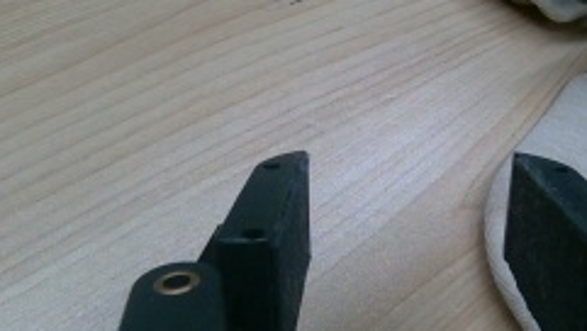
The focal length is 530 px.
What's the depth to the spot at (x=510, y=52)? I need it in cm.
20.1 cm
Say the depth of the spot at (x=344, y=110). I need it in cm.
17.9 cm
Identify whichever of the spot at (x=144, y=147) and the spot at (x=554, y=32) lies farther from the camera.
the spot at (x=554, y=32)
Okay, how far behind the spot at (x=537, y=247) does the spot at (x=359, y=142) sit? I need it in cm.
8.6 cm
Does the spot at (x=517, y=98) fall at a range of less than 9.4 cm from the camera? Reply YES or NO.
NO
